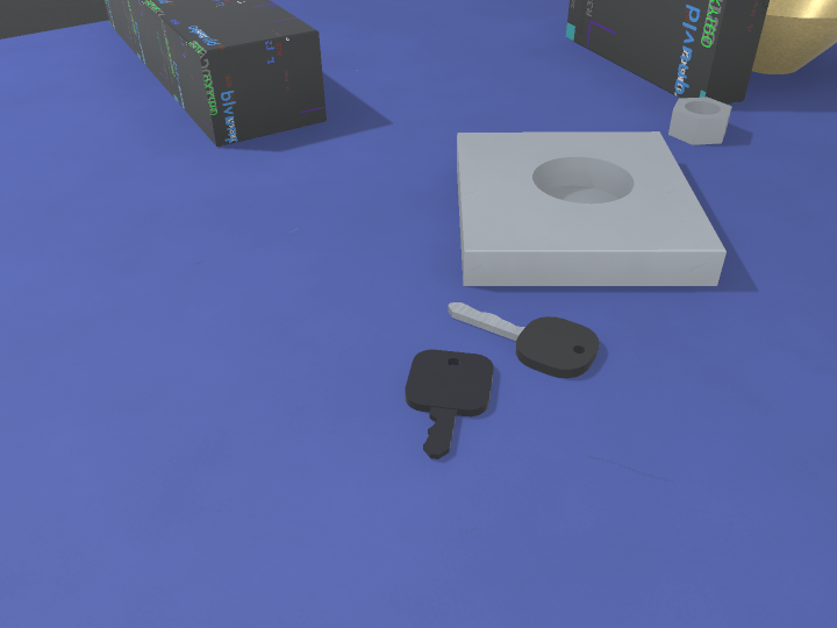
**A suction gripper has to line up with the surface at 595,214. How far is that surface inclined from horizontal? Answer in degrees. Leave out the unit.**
0

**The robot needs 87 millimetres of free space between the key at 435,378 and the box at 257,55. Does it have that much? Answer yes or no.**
yes

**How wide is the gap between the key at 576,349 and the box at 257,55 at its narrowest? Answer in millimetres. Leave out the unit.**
171

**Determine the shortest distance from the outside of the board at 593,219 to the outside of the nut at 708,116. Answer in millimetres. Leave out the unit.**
28

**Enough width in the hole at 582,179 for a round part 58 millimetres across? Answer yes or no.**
no

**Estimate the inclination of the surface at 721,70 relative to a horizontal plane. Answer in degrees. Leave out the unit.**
90

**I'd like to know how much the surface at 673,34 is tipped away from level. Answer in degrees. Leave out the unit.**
90

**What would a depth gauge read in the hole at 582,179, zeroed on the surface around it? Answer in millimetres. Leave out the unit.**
14

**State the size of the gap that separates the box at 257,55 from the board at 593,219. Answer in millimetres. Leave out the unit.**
82

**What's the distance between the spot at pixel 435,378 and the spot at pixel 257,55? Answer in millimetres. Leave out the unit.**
207

